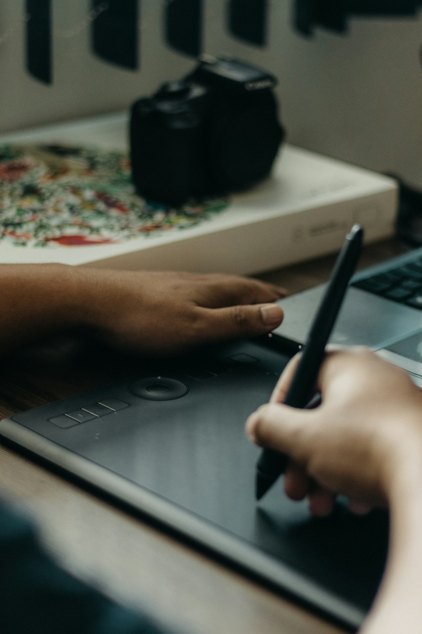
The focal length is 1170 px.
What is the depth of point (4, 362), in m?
0.769
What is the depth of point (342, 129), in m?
1.211
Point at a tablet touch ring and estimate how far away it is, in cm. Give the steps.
Pixel: (159, 389)
Edges: (129, 388), (188, 389)
Apparent size = √((188 - 129)² + (389 - 388)²) = 59 px
Physical size ≈ 3.6 cm
Depth = focal length · physical size / apparent size = 1170 · 3.6 / 59 = 71.4 cm
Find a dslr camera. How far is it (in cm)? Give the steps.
Pixel: (205, 133)
Edges: (134, 181), (276, 82)
Apparent size = √((276 - 134)² + (181 - 82)²) = 173 px
Physical size ≈ 14.1 cm
Depth = focal length · physical size / apparent size = 1170 · 14.1 / 173 = 95.4 cm
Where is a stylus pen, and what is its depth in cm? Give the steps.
Pixel: (314, 352)
Edges: (258, 498), (359, 226)
Apparent size = √((359 - 258)² + (498 - 226)²) = 290 px
Physical size ≈ 14.8 cm
Depth = focal length · physical size / apparent size = 1170 · 14.8 / 290 = 59.7 cm
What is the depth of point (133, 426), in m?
0.666
